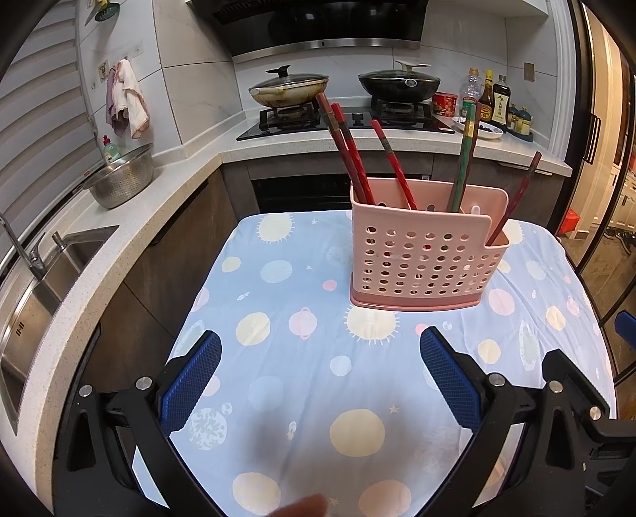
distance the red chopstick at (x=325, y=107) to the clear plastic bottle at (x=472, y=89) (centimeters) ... 115
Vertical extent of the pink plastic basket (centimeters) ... 14
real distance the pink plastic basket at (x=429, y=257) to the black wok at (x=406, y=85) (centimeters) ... 72
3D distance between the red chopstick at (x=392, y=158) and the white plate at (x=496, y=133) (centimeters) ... 70
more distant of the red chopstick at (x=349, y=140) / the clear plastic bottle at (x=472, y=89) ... clear plastic bottle
